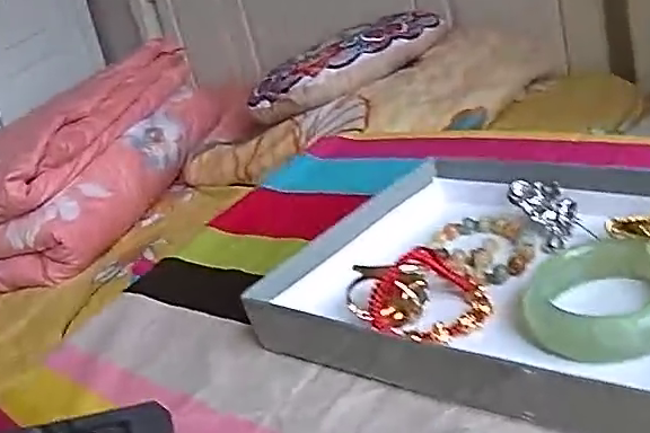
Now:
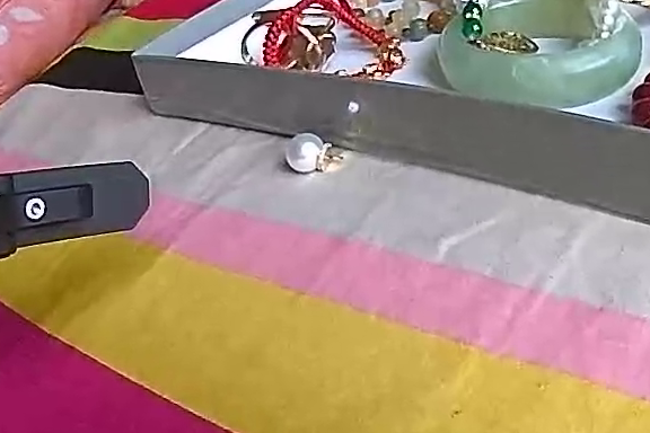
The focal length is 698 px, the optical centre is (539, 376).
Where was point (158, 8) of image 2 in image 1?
[242, 221]
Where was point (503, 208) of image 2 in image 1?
out of view
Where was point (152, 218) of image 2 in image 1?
out of view
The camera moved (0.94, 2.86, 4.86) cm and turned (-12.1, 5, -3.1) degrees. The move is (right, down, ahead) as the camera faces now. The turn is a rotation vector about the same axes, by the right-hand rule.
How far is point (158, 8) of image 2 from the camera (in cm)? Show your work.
In image 1: (242, 221)
Lens distortion: too large to triangulate
Estimated depth ~ 38.9 cm
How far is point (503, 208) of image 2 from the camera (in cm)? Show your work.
In image 1: out of view, so can't triangulate
Estimated depth ~ 20.0 cm
